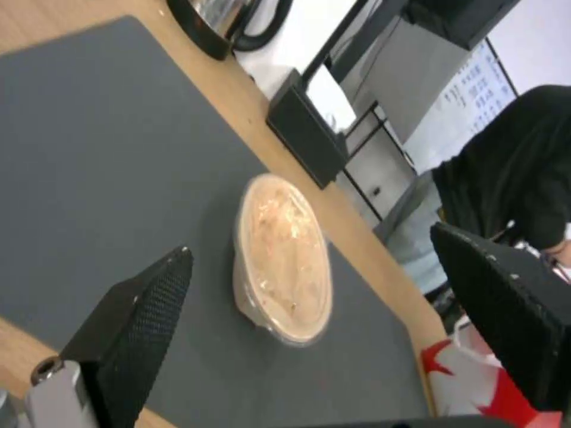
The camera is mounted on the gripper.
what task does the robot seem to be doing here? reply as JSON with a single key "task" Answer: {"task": "reaching for a small round container on a dark mat"}
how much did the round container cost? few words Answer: can't tell from the photo
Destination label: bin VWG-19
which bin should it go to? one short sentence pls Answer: It should go to bin VWG-19.
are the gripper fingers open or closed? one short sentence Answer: The gripper fingers are open.
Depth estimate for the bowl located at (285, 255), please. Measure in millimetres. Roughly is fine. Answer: Maybe 411 millimetres.
